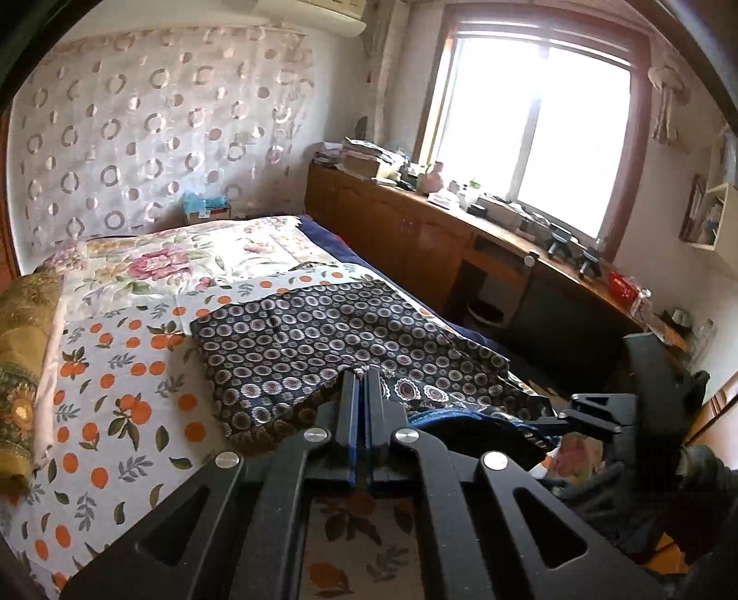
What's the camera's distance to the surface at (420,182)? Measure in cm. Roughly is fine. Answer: 167 cm.
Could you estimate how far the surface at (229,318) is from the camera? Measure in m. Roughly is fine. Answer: 0.29 m.
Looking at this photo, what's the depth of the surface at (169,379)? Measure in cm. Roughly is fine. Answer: 23 cm.
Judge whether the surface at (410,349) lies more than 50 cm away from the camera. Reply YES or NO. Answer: NO.
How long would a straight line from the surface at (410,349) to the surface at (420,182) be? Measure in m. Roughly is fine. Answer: 1.63 m.
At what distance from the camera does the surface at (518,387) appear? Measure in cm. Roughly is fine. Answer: 28 cm.
